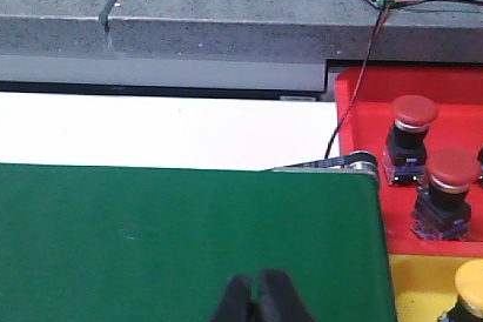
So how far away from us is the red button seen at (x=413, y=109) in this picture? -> Its depth is about 47.1 cm.
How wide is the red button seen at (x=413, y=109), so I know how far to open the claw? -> Just about 3.5 cm.
